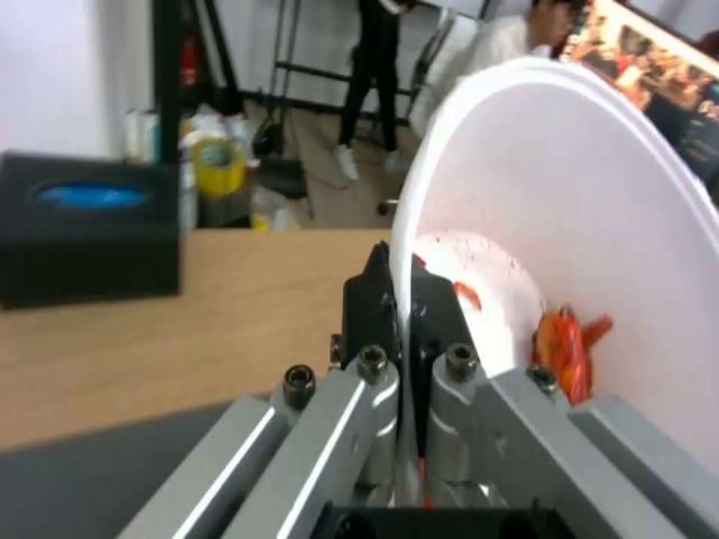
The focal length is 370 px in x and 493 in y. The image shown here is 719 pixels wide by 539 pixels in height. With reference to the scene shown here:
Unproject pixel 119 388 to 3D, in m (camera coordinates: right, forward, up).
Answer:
(-0.289, 0.434, -0.107)

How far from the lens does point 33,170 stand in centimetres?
46.8

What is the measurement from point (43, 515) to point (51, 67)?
14.77 inches

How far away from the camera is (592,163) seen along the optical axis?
0.647 feet

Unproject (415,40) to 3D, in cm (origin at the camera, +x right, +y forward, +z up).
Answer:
(43.7, 285.0, 135.0)

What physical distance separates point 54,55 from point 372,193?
7.339 feet

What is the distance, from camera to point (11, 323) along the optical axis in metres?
0.440

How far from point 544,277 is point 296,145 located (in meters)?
2.589

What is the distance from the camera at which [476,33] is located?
2.117m

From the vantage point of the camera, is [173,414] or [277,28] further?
[277,28]

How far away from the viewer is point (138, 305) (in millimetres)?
509

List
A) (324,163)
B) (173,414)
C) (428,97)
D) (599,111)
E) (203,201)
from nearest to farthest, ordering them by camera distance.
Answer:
(599,111) < (173,414) < (203,201) < (428,97) < (324,163)

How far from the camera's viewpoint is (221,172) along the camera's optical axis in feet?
2.861

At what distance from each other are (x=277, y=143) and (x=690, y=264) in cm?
239.8

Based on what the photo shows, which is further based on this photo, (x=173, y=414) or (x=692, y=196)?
(x=173, y=414)

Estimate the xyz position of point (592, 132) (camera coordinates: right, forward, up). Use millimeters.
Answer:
(122, 190, 54)

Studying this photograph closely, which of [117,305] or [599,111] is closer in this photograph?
[599,111]

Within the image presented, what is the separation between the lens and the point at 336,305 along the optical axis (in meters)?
0.631

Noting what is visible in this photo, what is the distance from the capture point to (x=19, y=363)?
1.365 feet

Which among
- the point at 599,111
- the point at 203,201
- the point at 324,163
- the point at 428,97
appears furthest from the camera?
the point at 324,163

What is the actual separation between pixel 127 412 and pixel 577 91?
48.7cm

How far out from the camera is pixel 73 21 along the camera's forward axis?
418 millimetres

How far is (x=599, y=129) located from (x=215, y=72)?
2.699m
